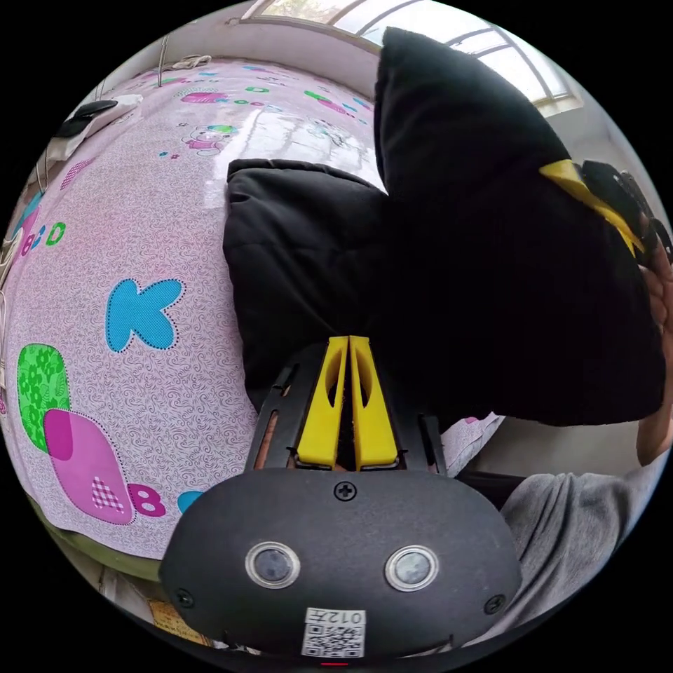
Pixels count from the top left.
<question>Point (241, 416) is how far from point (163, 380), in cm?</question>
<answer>~7.6 centimetres</answer>
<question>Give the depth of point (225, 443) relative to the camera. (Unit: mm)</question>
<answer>~141 millimetres</answer>
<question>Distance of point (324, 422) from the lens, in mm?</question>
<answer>~73 millimetres</answer>
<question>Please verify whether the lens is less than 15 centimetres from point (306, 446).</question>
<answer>Yep</answer>
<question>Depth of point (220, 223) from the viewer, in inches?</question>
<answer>~6.7 inches</answer>
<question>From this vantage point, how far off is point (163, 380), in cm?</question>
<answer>~12.4 centimetres</answer>
